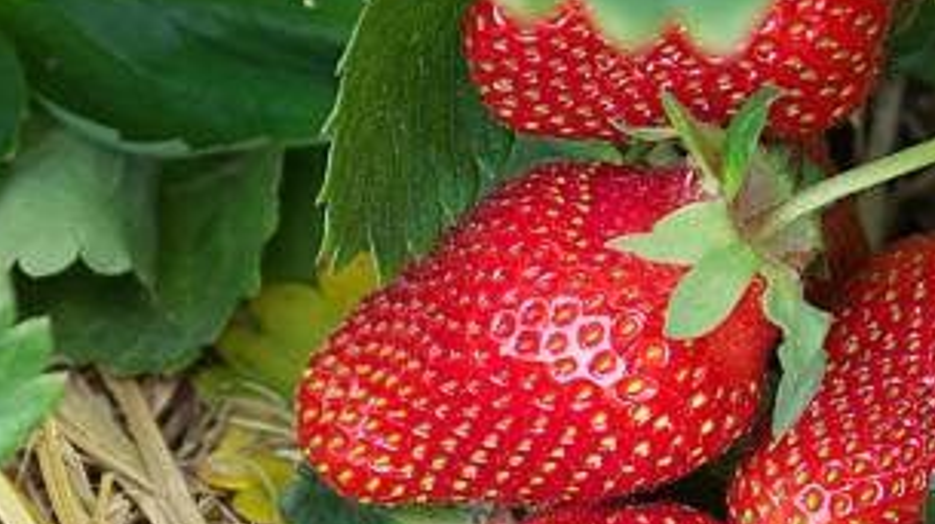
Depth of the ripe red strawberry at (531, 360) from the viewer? 0.320m
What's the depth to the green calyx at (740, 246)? 0.315m
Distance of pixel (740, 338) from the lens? 0.319m
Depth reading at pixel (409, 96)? 0.326m
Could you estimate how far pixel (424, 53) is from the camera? 0.324m
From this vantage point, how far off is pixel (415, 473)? 0.329m
